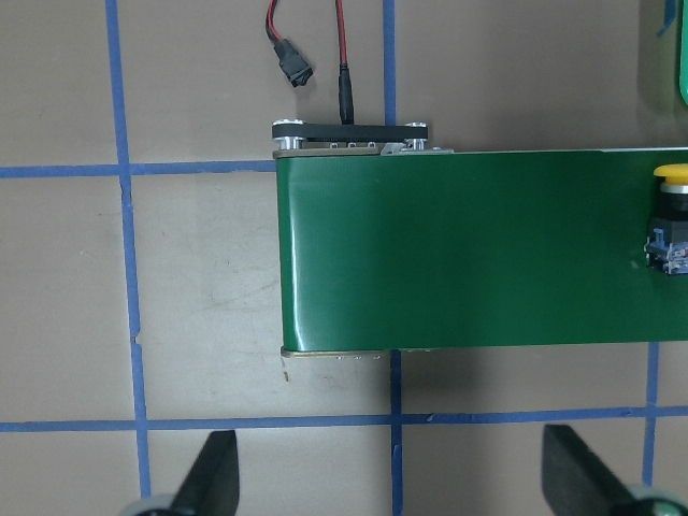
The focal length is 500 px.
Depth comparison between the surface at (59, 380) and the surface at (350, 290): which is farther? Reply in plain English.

The surface at (59, 380) is further.

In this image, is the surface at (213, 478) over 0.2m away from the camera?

no

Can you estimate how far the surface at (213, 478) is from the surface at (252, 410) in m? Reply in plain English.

Around 0.363m.

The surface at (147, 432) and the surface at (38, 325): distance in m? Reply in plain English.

Looks like 0.142m.

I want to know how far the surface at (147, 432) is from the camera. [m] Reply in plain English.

Close to 0.471m.

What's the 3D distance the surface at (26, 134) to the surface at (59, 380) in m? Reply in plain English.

Looks like 0.225m.

